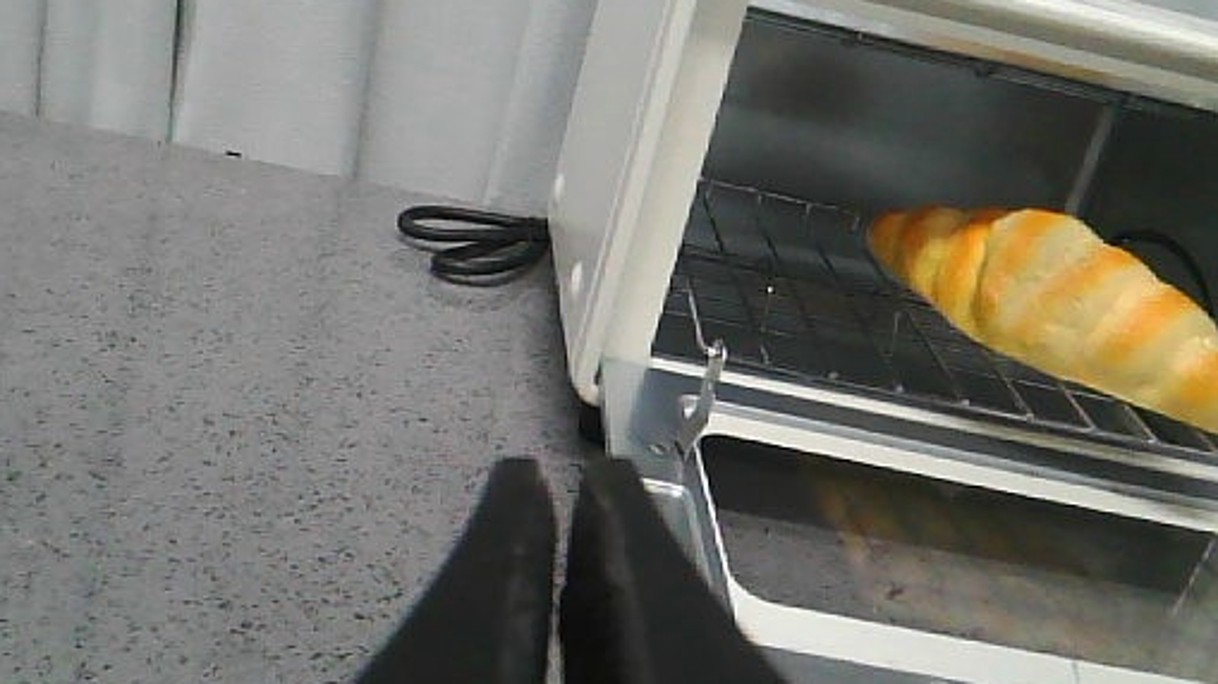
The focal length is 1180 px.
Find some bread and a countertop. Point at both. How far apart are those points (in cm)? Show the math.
Bread: pixel (1073, 312), depth ≈ 41.9 cm
Countertop: pixel (116, 402), depth ≈ 41.2 cm
Gap in the image plane ≈ 33.7 cm
Depth gap = 41.9 - 41.2 = 0.7 cm
Distance = √(gap in the image plane² + depth gap²) = √(33.7² + 0.7²) = 33.7 cm
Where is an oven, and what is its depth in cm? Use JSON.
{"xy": [640, 135], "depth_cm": 40.3}
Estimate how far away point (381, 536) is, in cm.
37.4
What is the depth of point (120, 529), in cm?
34.8
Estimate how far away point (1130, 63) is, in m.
0.407
